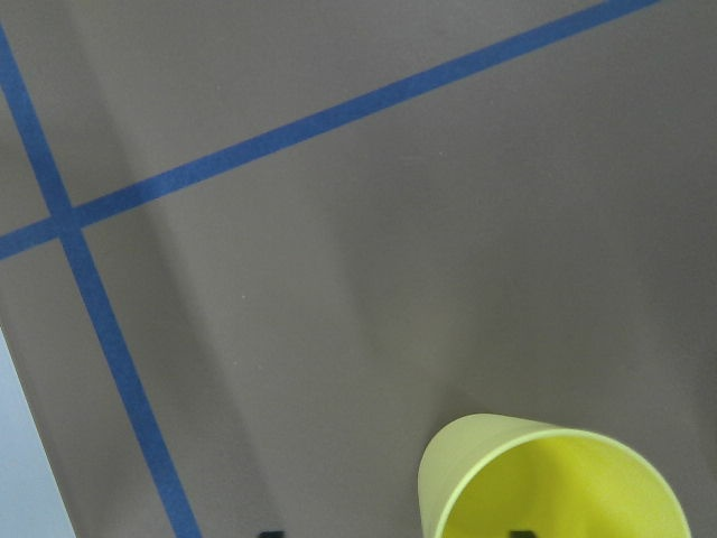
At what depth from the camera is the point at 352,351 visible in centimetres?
23.0

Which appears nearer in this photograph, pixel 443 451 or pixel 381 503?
pixel 443 451

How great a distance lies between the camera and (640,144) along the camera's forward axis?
9.69 inches

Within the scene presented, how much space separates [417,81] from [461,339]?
0.121 meters

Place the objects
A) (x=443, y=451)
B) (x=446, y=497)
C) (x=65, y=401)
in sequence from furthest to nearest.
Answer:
(x=65, y=401)
(x=443, y=451)
(x=446, y=497)

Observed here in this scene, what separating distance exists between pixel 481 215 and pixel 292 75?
0.108 m

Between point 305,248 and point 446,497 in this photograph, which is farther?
point 305,248

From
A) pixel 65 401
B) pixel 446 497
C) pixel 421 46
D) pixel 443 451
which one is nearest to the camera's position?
pixel 446 497

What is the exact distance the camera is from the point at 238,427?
224 mm

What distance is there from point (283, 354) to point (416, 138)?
0.115m

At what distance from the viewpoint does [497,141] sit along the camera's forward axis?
243 mm

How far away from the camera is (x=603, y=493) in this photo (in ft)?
0.635

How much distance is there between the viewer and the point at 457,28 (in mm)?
248

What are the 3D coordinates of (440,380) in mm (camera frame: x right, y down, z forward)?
(36, 48, 230)

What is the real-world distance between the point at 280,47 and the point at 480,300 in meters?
0.149

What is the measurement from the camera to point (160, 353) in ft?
0.740

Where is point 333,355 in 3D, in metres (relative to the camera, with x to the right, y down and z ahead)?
(-0.011, 0.037, 0.229)

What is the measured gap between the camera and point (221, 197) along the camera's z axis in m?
0.234

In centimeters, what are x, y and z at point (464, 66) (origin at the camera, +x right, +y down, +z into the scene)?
(5.0, -9.7, 24.6)

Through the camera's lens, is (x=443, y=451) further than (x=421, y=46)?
No

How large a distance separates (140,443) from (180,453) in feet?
0.058

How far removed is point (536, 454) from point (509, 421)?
4.2 cm

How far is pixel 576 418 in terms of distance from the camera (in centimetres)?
23.1
